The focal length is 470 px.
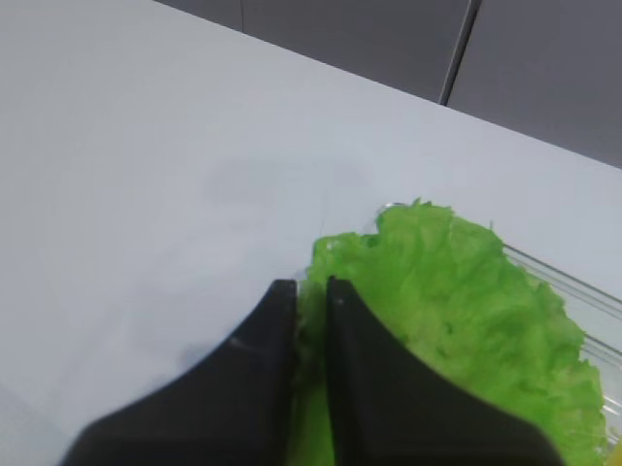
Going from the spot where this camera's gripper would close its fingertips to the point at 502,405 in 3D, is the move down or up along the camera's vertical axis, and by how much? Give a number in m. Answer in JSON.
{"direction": "down", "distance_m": 0.036}

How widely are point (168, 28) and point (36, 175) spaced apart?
17.7 centimetres

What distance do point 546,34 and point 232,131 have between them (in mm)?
423

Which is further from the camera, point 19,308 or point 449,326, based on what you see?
point 19,308

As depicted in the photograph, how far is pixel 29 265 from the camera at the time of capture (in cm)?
23.6

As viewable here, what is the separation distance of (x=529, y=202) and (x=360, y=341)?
0.236 meters

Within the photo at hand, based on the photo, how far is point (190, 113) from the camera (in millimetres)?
320

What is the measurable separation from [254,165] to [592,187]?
210mm

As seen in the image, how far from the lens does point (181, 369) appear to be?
20.7cm

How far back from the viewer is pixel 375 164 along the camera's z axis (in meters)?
0.299

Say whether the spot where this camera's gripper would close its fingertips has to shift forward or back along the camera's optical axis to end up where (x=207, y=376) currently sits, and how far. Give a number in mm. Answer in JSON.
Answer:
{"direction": "back", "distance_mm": 50}

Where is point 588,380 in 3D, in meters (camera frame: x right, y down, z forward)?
(0.093, 0.055, 0.163)

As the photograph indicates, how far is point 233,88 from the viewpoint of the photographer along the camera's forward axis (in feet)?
1.119

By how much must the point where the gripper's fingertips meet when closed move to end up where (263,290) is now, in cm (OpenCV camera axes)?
(-2.4, 1.1, 11.3)

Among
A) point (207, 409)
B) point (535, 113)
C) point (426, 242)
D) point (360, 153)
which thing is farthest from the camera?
point (535, 113)

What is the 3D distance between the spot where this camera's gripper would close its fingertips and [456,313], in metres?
0.058

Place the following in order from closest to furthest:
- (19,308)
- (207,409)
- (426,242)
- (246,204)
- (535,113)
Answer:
(207,409)
(426,242)
(19,308)
(246,204)
(535,113)

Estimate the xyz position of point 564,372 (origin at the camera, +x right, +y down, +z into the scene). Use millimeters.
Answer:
(86, 53, 164)

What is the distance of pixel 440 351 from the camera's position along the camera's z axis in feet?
0.502

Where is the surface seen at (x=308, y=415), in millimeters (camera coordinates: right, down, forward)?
(-1, 47, 113)

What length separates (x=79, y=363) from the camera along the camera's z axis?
0.207 meters

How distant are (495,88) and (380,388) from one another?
24.76 inches

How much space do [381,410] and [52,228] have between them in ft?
0.791

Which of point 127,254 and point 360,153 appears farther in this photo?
point 360,153

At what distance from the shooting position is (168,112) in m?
0.320

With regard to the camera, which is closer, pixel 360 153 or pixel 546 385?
pixel 546 385

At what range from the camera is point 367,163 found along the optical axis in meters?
0.299
